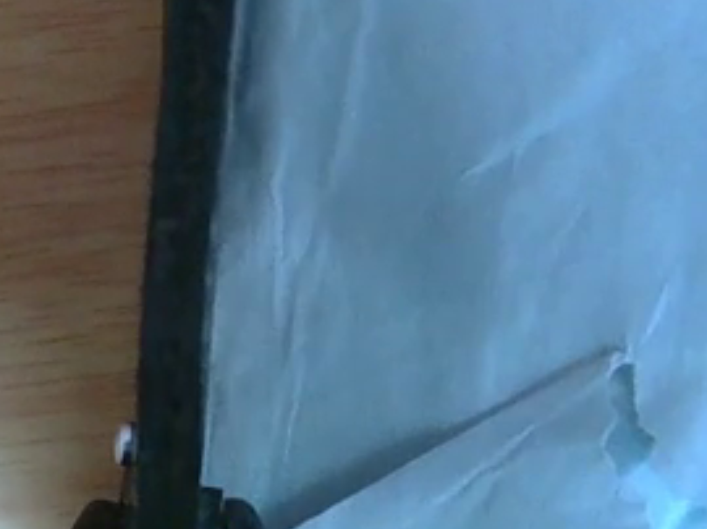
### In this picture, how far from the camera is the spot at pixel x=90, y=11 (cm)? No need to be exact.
12 cm

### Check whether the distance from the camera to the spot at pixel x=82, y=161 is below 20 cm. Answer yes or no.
yes

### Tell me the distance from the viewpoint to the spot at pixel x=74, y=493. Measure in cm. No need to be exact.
13 cm

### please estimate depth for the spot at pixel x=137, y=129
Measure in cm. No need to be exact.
12 cm

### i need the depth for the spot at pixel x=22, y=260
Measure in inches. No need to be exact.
5 in

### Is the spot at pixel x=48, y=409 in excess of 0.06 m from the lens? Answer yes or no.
yes

